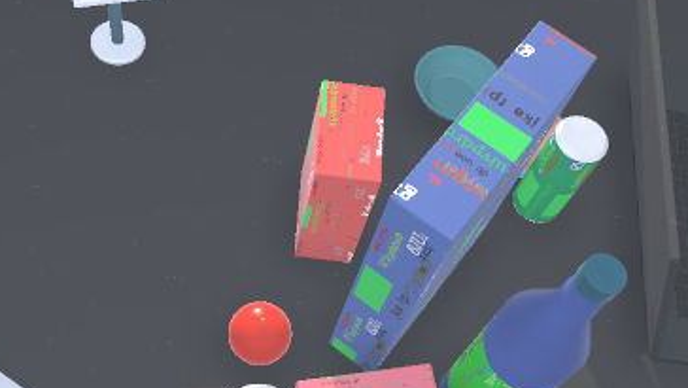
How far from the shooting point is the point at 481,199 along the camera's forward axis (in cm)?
61.9

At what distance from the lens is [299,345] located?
0.85 meters

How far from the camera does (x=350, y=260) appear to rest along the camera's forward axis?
35.52 inches

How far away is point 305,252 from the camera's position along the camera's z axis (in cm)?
89.3

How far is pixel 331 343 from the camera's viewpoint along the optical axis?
85.7 centimetres

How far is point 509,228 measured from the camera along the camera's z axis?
959mm

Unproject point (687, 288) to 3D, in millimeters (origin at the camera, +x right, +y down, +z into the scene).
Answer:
(361, 101, 941)

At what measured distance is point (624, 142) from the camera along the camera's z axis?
1.04 m

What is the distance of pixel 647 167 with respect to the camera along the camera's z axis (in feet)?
2.90

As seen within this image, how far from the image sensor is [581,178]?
885mm
